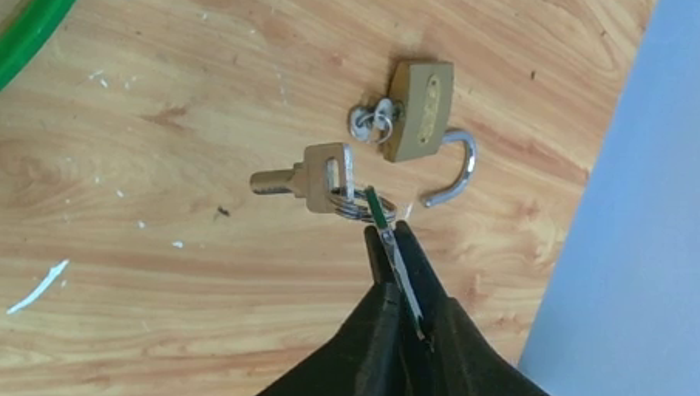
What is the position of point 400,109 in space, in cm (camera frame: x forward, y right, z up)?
(43.7, 3.4, 5.8)

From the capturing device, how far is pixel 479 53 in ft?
1.642

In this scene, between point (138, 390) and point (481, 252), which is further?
point (481, 252)

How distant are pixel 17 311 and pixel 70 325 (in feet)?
0.092

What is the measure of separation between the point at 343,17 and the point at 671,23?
0.507 metres

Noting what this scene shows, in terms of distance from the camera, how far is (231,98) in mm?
362

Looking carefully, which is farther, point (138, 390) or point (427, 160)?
point (427, 160)

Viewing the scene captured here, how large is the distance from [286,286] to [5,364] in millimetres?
167

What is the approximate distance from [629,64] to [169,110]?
0.530 m

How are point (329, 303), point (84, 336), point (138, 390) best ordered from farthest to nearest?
1. point (329, 303)
2. point (138, 390)
3. point (84, 336)

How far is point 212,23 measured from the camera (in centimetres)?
34.1

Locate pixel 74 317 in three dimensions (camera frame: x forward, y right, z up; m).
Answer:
(0.342, -0.135, -0.060)

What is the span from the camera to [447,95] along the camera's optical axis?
46.2 centimetres

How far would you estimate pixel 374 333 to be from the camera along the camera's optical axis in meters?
0.113

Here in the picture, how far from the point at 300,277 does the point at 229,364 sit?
7.0 cm

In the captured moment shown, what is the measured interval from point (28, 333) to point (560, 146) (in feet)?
1.601

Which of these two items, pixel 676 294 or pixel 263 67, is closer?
pixel 263 67

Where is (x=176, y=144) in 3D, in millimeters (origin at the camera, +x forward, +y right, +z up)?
(350, -87, 27)

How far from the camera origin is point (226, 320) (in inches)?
16.17

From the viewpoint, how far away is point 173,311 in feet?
1.253

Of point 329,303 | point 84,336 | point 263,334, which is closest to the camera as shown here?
point 84,336

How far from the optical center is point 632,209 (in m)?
0.739

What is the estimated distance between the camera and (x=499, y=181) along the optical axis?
1.910 ft
